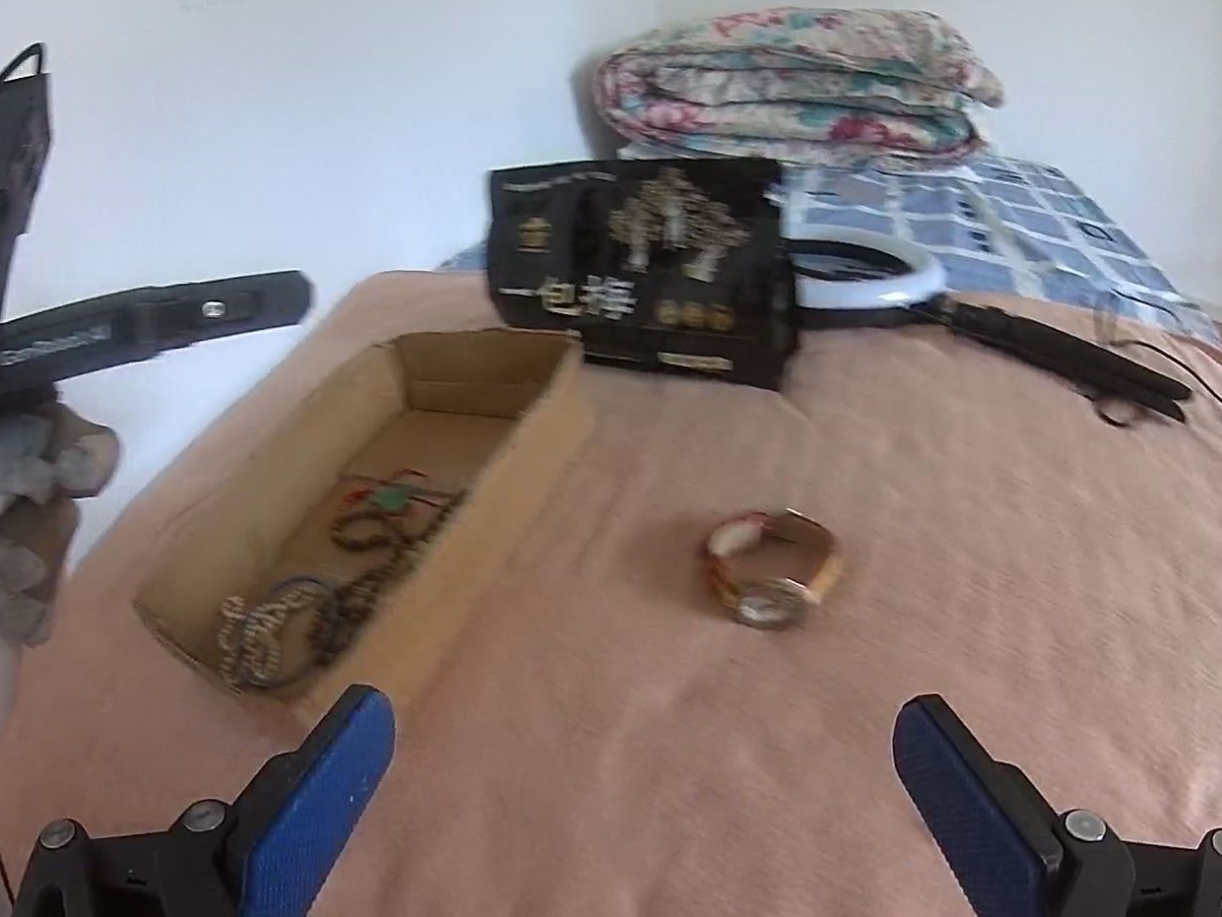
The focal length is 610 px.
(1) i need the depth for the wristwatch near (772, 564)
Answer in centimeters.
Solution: 27.4 cm
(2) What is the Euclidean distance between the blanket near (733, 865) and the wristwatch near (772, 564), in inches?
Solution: 5.4 in
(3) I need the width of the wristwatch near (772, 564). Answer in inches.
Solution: 2.4 in
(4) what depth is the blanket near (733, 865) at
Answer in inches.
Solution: 7.3 in
